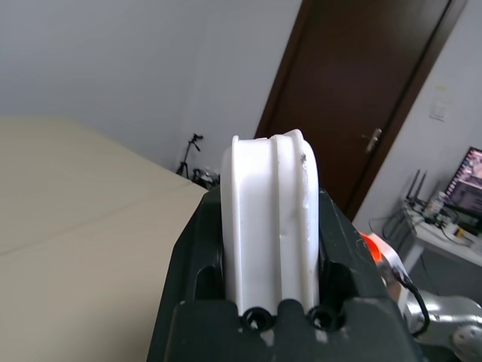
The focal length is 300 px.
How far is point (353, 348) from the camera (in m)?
0.06
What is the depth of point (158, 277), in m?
0.46
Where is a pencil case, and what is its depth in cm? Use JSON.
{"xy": [269, 188], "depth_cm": 8.5}
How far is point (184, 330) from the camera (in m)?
0.06
